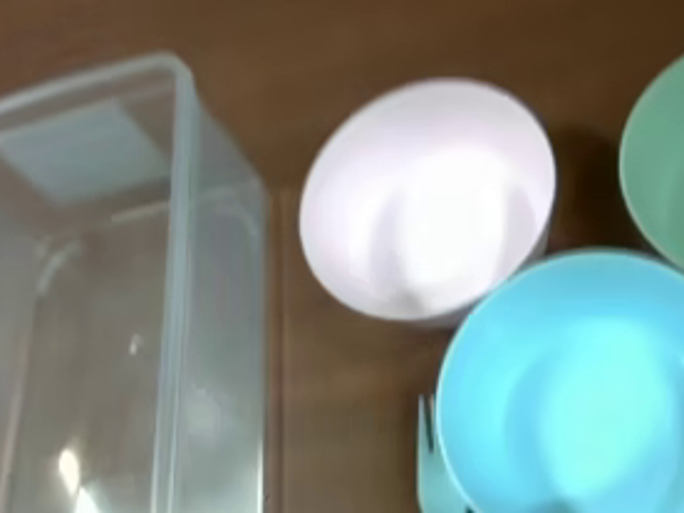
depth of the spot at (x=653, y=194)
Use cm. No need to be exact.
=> Estimated at 35 cm.
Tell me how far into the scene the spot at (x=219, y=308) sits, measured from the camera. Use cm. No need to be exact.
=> Estimated at 38 cm.
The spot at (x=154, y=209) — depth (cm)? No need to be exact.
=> Roughly 48 cm.
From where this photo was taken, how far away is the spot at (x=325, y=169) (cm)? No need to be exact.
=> Estimated at 39 cm.
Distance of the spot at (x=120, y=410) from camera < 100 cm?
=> yes
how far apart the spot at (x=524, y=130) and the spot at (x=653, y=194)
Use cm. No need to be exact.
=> Around 6 cm.
